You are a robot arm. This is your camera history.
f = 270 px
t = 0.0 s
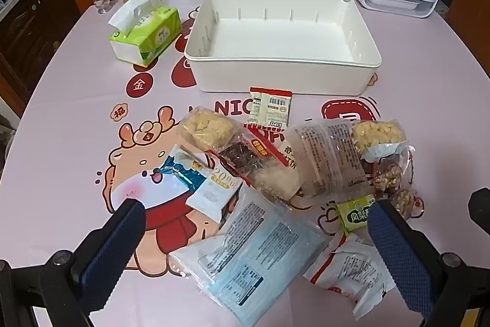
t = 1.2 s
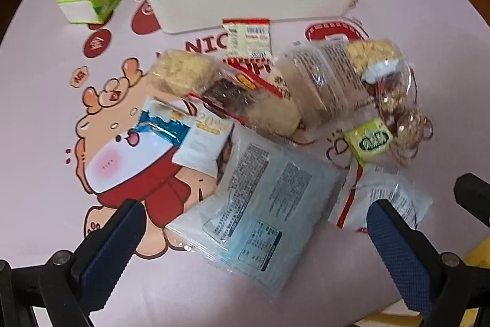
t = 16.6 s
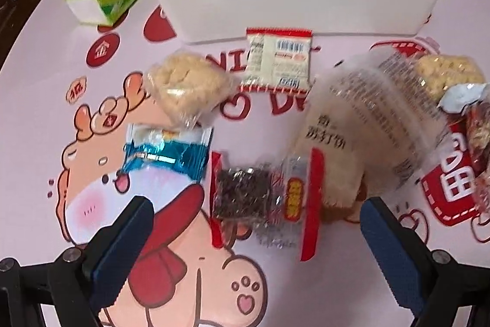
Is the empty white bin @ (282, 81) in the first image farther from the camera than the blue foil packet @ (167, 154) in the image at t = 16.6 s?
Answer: yes
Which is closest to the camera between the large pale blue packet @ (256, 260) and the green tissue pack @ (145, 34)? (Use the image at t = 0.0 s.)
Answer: the large pale blue packet
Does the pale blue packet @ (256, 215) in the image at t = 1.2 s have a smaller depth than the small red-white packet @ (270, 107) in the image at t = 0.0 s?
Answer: yes
